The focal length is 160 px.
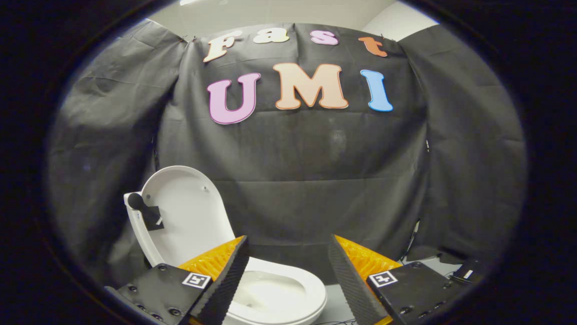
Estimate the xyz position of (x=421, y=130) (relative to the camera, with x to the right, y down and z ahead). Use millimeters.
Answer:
(811, -251, 742)

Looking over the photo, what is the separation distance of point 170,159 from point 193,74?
636mm

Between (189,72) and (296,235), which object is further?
(189,72)

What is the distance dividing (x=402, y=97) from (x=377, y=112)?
25.9 cm

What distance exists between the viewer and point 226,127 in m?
0.751

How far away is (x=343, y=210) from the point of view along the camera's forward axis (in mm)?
716

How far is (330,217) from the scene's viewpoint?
0.712 meters

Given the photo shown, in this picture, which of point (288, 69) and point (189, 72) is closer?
point (288, 69)

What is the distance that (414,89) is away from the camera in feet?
2.337

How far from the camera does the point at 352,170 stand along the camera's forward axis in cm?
73.3

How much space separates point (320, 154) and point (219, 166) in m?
0.483

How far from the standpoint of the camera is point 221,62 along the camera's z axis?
74.8 centimetres

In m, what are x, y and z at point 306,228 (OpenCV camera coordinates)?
(0.082, 0.353, 0.705)

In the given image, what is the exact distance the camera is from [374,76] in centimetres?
70.5

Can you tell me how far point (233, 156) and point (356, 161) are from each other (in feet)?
1.909

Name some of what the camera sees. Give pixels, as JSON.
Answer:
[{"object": "toilet", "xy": [273, 294]}]

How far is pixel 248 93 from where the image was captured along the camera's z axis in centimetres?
72.8
